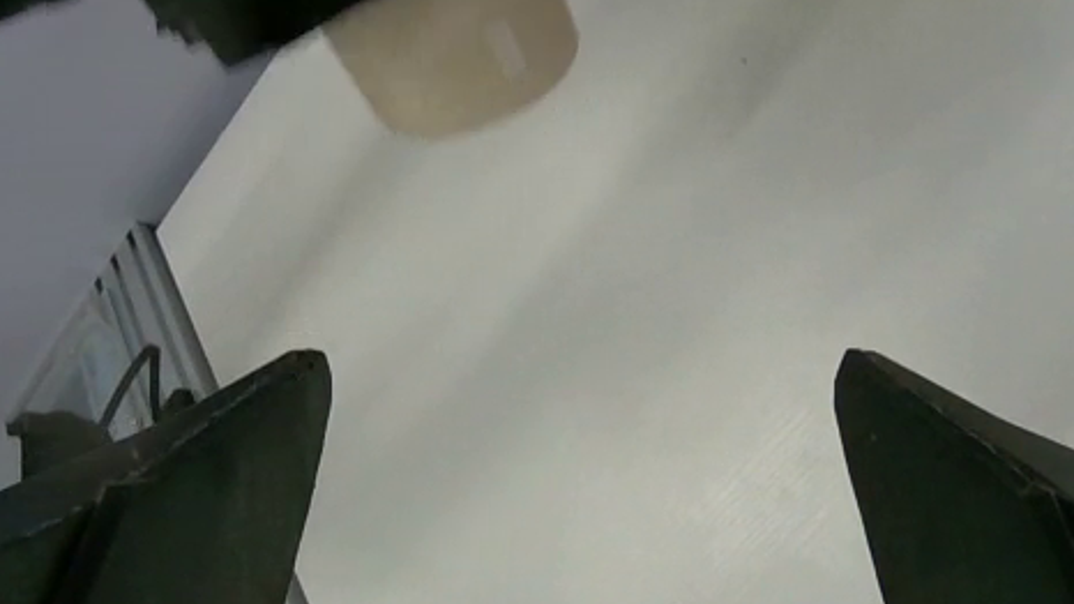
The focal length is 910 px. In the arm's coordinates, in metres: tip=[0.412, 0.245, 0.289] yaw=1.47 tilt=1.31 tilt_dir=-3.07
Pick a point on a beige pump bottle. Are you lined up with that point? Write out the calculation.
Beige pump bottle: pixel (466, 40)
Spot straight below the gripper: (972, 512)
Gap right in the picture: about -0.096 m
Gap up in the picture: about 0.146 m
Picture right, in the arm's axes = (cos(yaw), sin(yaw)) = (cos(1.47), sin(1.47)) = (0.101, 0.995)
Picture up, in the arm's axes = (-sin(yaw), cos(yaw)) = (-0.995, 0.101)
Move = gap right * picture right + gap up * picture up = -0.096 * (0.101, 0.995) + 0.146 * (-0.995, 0.101) = (-0.155, -0.081) m
New position = tip + move = (0.412, 0.245) + (-0.155, -0.081) = (0.257, 0.164) m
Length of the move = sqrt((-0.155)^2 + (-0.081)^2) = 0.175 m
Lined up (within 0.02 m)? 0.175 >= 0.02, so no
